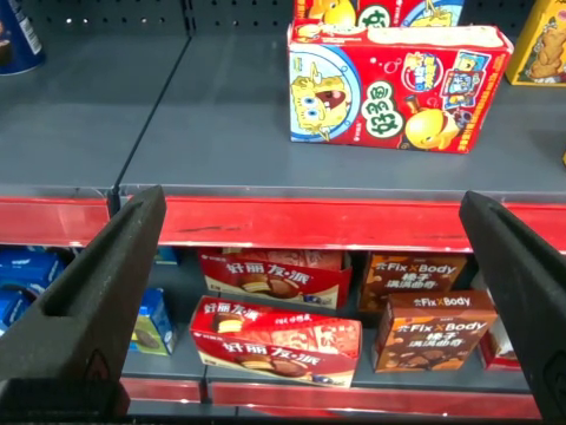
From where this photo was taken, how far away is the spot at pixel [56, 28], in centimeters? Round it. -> About 51 cm.
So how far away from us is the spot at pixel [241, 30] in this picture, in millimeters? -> Estimated at 496 mm.
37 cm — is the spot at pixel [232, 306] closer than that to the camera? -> Nope
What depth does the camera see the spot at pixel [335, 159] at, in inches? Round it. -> The camera is 13 in from the spot at pixel [335, 159].
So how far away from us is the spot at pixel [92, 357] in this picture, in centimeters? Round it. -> It's about 8 cm away.
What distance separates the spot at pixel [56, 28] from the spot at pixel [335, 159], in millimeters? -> approx 436 mm
